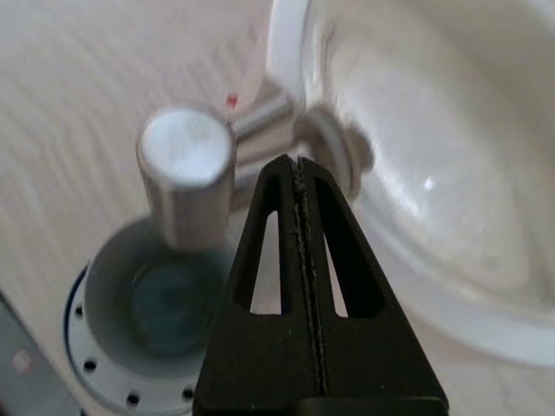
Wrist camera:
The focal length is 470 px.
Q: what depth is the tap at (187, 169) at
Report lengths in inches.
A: 4.2
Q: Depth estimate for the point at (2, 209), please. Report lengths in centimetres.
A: 34.4
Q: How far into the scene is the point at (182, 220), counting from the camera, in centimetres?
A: 12.3
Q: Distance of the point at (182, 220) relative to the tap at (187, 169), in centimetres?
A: 2.1
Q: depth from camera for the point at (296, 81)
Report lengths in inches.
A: 5.9
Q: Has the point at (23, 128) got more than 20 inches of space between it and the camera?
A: No.
